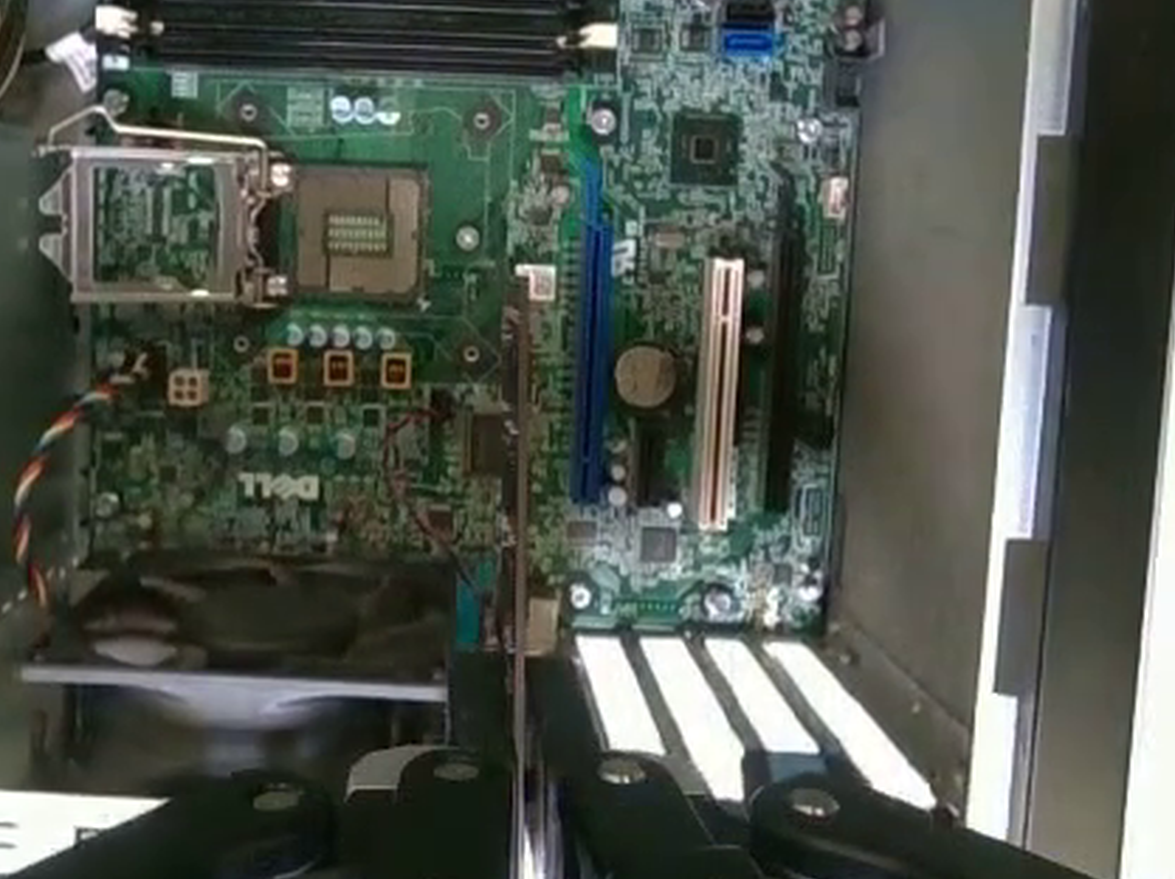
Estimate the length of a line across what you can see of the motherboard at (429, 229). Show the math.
True span ≈ 25.0 cm
Edges: (57, 206), (850, 257)
Span in pixels = sqrt((850 - 57)^2 + (257 - 206)^2) = 795 px
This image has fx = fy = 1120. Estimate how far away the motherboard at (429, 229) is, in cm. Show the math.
Distance = focal length * true span / span in pixels = 1120 * 25.0 / 795 = 35.2 cm
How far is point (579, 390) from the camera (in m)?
0.358
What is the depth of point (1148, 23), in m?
0.200
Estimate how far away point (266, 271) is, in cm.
35.6
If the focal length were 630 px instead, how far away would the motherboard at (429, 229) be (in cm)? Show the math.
Distance = focal length * true span / span in pixels = 630 * 25.0 / 795 = 19.8 cm
